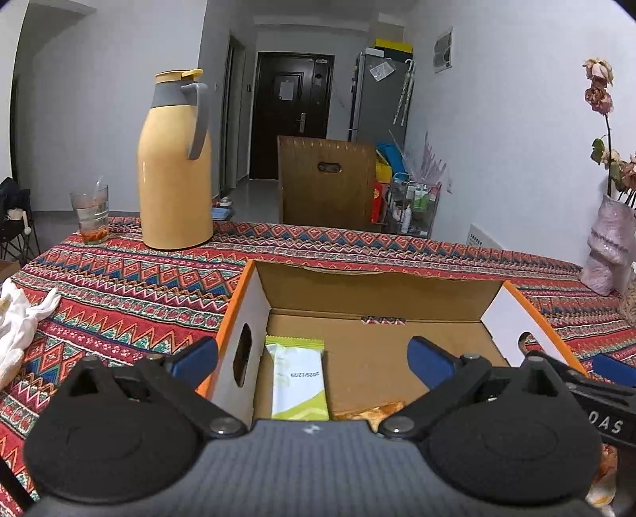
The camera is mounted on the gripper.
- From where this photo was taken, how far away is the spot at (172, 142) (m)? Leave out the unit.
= 0.406
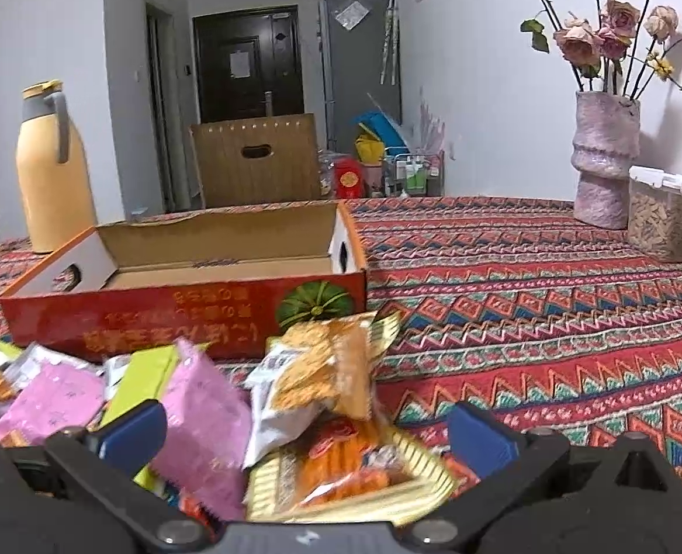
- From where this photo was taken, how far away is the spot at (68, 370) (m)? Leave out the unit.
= 0.271
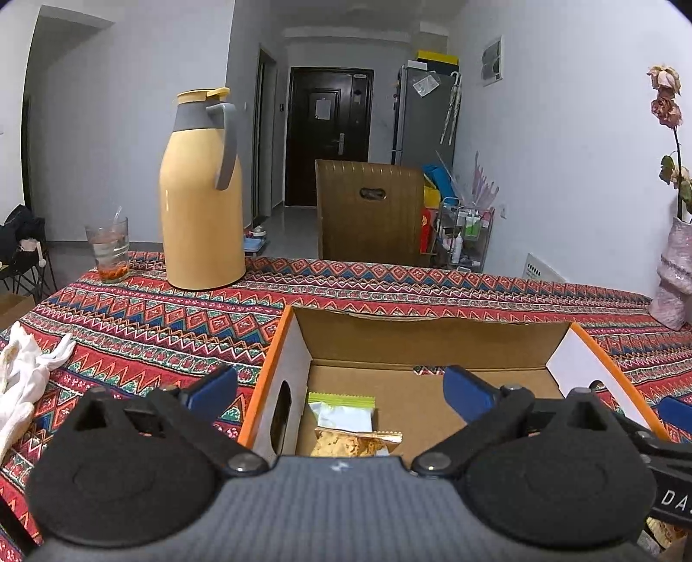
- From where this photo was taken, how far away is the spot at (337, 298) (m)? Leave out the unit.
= 0.488
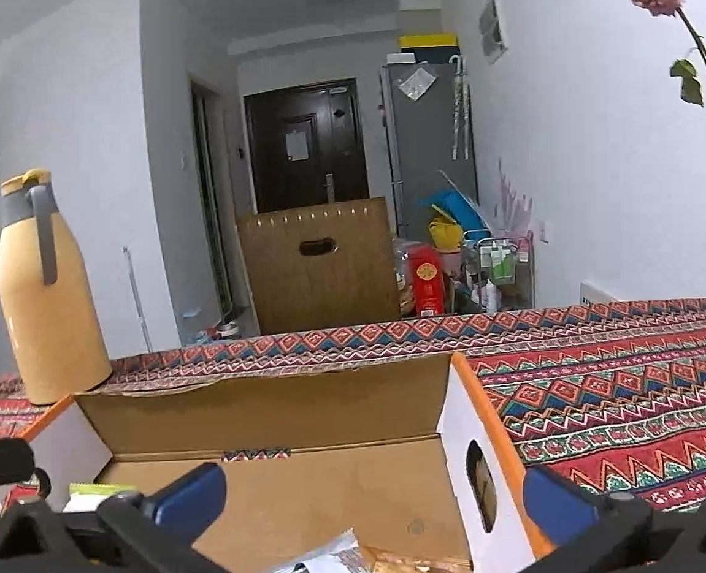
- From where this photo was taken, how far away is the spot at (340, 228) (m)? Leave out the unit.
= 1.189
